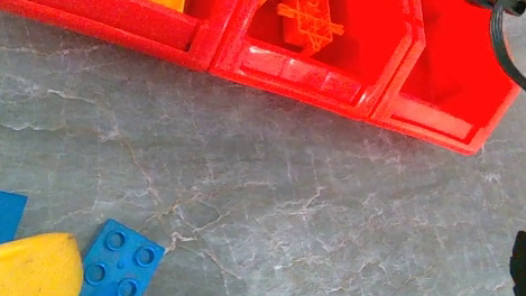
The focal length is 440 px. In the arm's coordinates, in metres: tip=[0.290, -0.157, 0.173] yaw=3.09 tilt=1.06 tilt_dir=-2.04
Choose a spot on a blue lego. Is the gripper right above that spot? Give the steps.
Blue lego: at (121, 260)
Spot straight below the gripper: (114, 285)
Offset right in the image ≈ 0.002 m
Offset up in the image ≈ 0.011 m
Image right, in the arm's axes = (cos(yaw), sin(yaw)) = (cos(3.09), sin(3.09)) = (-0.999, 0.052)
Image up, in the arm's axes = (-sin(yaw), cos(yaw)) = (-0.052, -0.999)
Move = offset right × image right + offset up × image up = 0.002 × (-0.999, 0.052) + 0.011 × (-0.052, -0.999) = (-0.003, -0.011) m
Target = tip + move = (0.290, -0.157) + (-0.003, -0.011) = (0.287, -0.168) m
Length of the move = √((-0.003)² + (-0.011)²) = 0.011 m
Lined up (within 0.02 m)? 0.011 < 0.02, so yes
